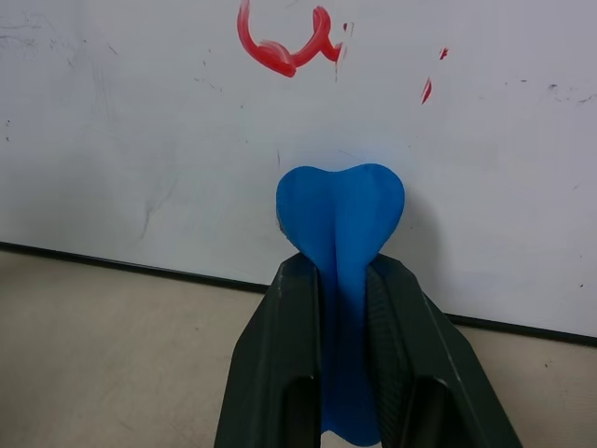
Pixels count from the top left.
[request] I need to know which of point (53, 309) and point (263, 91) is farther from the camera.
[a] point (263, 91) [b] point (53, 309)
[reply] b
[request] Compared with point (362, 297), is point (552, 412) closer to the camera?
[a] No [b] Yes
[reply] a
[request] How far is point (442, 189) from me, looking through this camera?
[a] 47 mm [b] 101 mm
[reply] b
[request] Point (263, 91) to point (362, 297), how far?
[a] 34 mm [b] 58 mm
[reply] b
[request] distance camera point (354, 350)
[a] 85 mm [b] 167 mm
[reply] a
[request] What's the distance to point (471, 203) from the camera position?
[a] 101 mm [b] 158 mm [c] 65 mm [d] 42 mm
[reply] a
